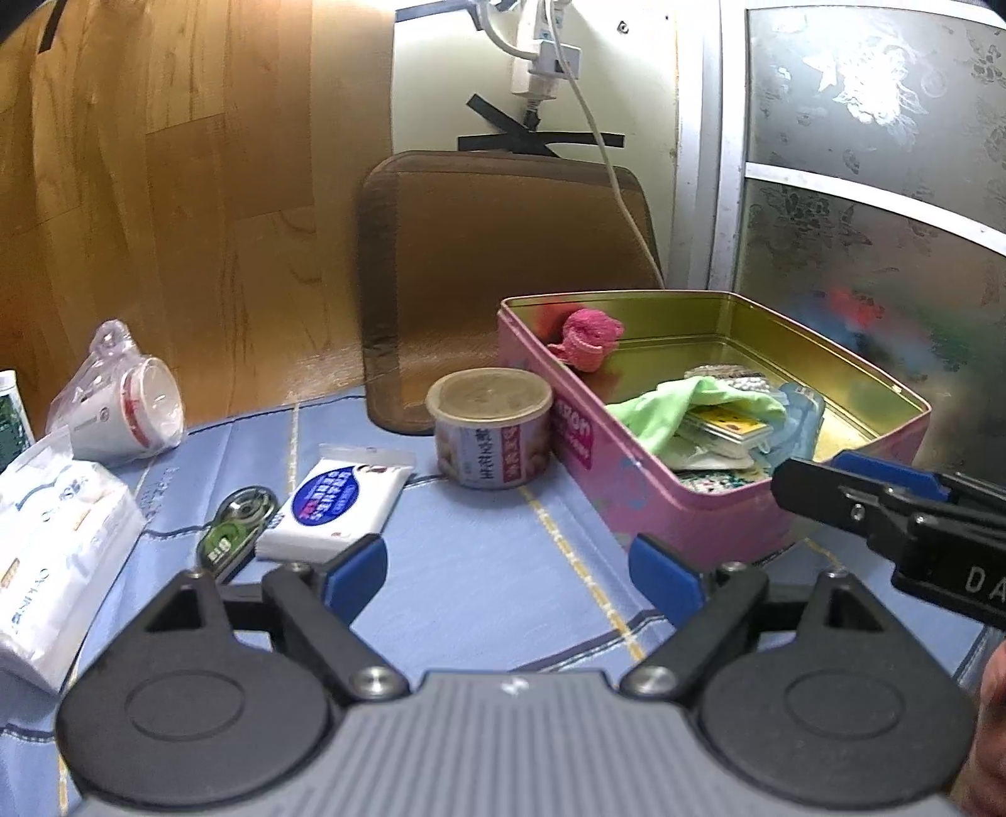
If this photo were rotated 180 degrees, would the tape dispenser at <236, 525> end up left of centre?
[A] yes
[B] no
B
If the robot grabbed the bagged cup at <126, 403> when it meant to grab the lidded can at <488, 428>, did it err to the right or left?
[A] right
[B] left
B
